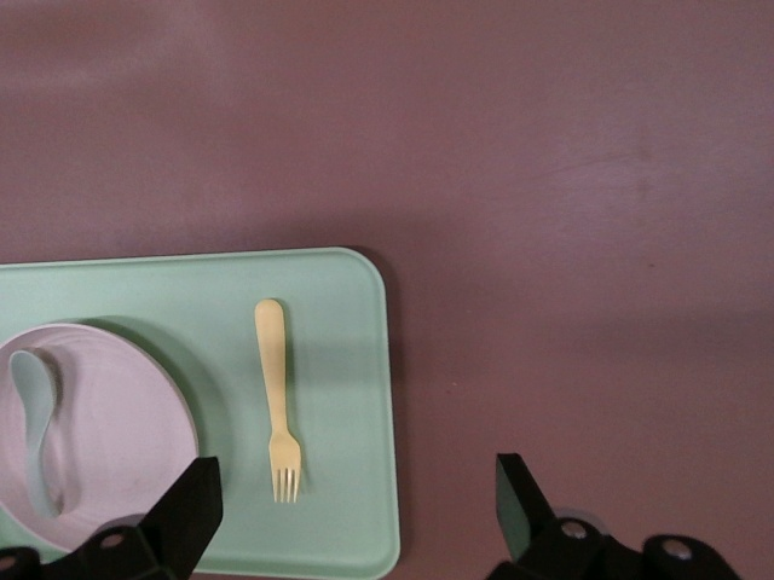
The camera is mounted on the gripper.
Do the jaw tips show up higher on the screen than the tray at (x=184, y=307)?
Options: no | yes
no
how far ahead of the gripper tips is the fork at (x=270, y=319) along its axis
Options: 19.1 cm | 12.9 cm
19.1 cm
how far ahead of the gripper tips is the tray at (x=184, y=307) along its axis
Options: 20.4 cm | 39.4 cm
20.4 cm
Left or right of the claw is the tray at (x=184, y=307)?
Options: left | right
left
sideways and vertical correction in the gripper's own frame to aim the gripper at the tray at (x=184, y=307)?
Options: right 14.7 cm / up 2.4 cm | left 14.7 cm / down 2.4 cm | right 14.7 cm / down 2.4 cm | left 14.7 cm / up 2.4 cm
left 14.7 cm / up 2.4 cm
